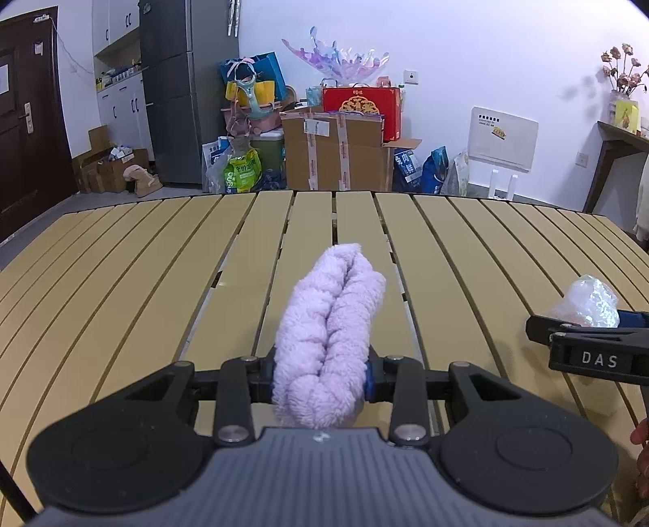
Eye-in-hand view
- How far are pixel (351, 304) and pixel (423, 396) from each other (m)? Answer in JSON.
- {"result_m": 0.061}
- How far are pixel (456, 211) and pixel (223, 204) from each other (m)? Answer in JSON.
- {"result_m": 0.346}
- How far are pixel (119, 229) and pixel (399, 41) from each other (m)? Answer in JSON.
- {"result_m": 1.861}
- Depth check: which is nearer the camera, pixel (223, 204) or pixel (423, 396)? Answer in JSON.
- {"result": "pixel (423, 396)"}
- Between pixel (351, 304) and pixel (452, 314), how much farther out is the latter (m)? Answer in JSON.
- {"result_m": 0.105}
- Estimate the camera's range to pixel (399, 41). Report lengths in m. Answer in JSON.
- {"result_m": 1.425}
